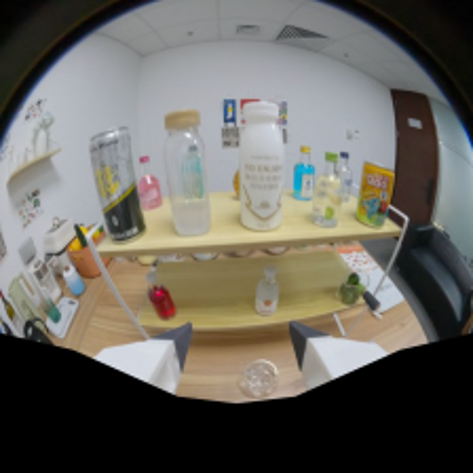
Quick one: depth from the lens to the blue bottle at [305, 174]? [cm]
28.9
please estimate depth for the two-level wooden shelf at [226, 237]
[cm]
21.2
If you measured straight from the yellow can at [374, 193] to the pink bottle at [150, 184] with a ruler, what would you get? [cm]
35.5
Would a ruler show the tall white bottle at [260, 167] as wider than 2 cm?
Yep
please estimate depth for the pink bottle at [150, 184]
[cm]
28.9
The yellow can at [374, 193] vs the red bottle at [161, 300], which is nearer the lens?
yellow can
